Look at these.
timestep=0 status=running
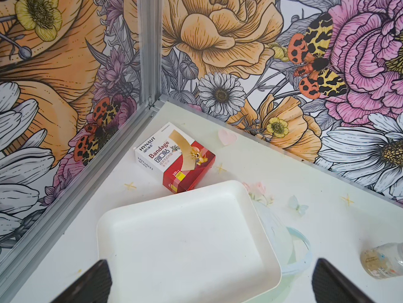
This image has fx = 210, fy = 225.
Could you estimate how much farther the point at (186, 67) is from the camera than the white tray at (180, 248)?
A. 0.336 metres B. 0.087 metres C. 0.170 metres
C

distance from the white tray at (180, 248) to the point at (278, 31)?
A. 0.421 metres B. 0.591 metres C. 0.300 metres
A

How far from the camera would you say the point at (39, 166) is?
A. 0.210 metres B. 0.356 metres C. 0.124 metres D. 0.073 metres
B

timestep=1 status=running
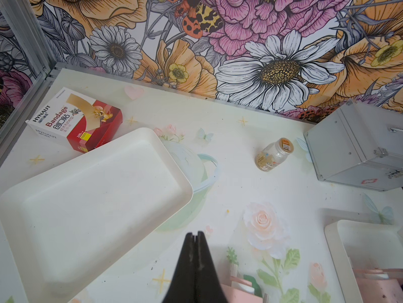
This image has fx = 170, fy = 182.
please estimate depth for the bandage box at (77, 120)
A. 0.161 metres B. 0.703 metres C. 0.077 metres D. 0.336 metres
D

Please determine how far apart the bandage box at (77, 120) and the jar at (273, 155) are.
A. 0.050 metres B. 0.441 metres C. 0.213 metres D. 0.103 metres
B

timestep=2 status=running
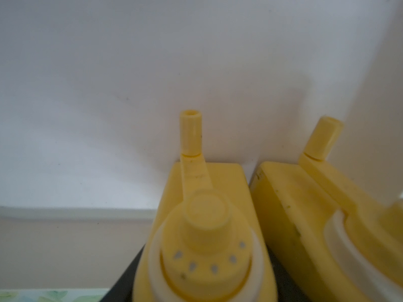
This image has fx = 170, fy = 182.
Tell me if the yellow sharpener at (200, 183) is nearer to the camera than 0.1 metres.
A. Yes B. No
A

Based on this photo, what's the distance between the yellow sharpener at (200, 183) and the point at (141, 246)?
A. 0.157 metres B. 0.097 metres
B

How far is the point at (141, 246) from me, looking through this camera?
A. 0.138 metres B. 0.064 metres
A

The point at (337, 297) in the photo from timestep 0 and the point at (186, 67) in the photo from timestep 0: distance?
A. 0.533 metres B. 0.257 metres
A

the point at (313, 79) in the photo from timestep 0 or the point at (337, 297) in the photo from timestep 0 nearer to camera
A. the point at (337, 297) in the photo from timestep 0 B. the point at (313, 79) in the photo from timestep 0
A

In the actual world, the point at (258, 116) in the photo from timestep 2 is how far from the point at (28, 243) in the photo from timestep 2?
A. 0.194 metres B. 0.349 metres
A

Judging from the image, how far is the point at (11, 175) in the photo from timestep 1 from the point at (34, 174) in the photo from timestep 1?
0.034 metres.

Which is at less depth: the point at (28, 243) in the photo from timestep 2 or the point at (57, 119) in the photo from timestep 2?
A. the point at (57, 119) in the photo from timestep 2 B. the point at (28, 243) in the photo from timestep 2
A

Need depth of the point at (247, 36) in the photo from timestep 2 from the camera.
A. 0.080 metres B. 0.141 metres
A

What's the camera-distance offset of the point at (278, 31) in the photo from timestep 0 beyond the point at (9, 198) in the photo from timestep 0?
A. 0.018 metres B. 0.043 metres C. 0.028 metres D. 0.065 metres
D

